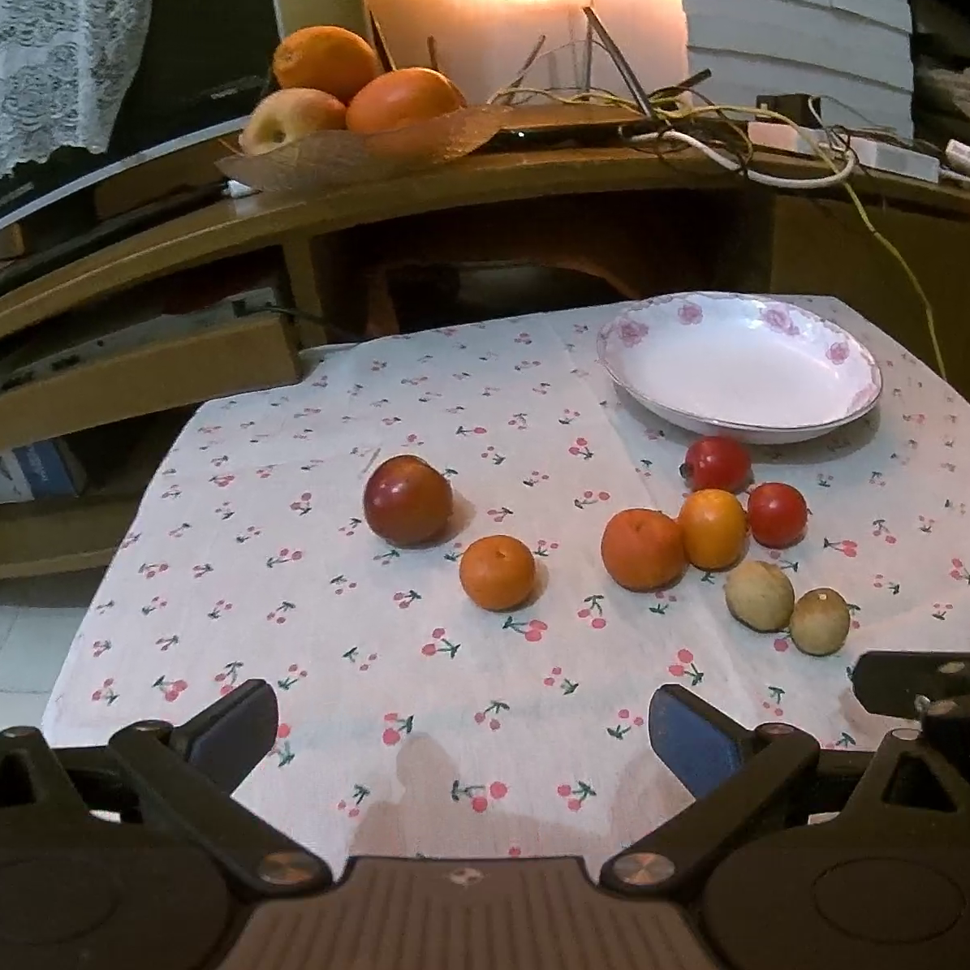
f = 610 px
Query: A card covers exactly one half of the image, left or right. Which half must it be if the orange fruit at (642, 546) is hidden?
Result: right
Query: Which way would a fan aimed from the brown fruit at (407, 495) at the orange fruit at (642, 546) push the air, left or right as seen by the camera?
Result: right
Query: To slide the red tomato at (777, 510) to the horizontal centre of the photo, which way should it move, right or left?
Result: left
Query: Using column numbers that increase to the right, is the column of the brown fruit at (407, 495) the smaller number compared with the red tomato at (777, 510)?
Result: yes
